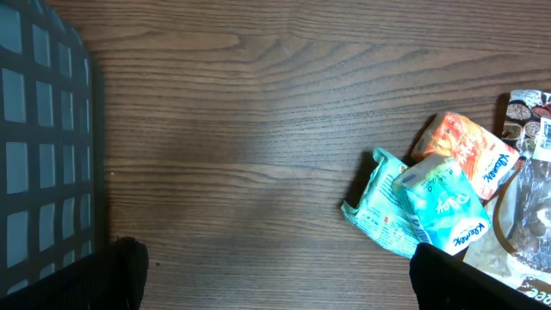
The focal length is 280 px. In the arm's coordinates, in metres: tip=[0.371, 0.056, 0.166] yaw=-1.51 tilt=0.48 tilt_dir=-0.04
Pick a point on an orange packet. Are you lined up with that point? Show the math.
Orange packet: at (456, 138)
Spot straight below the gripper: (266, 194)
Offset right in the picture ≈ 0.171 m
Offset up in the picture ≈ 0.054 m
Picture right, in the arm's axes = (cos(yaw), sin(yaw)) = (cos(-1.51), sin(-1.51)) = (0.061, -0.998)
Picture up, in the arm's axes = (-sin(yaw), cos(yaw)) = (0.998, 0.061)
Move = offset right × picture right + offset up × picture up = 0.171 × (0.061, -0.998) + 0.054 × (0.998, 0.061) = (0.064, -0.167) m
New position = tip + move = (0.371, 0.056) + (0.064, -0.167) = (0.435, -0.111) m
Distance to move = √(0.064² + (-0.167)²) = 0.179 m
Lined up (within 0.02 m)? 0.179 ≥ 0.02, so no
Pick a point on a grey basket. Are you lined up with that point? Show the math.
Grey basket: at (52, 229)
Spot straight below the gripper: (266, 194)
Offset right in the picture ≈ -0.132 m
Offset up in the picture ≈ -0.010 m
Picture right, in the arm's axes = (cos(yaw), sin(yaw)) = (cos(-1.51), sin(-1.51)) = (0.061, -0.998)
Picture up, in the arm's axes = (-sin(yaw), cos(yaw)) = (0.998, 0.061)
Move = offset right × picture right + offset up × picture up = -0.132 × (0.061, -0.998) + (-0.010) × (0.998, 0.061) = (-0.018, 0.131) m
New position = tip + move = (0.371, 0.056) + (-0.018, 0.131) = (0.353, 0.187) m
Distance to move = √((-0.018)² + 0.131²) = 0.132 m
Lined up (within 0.02 m)? 0.132 ≥ 0.02, so no
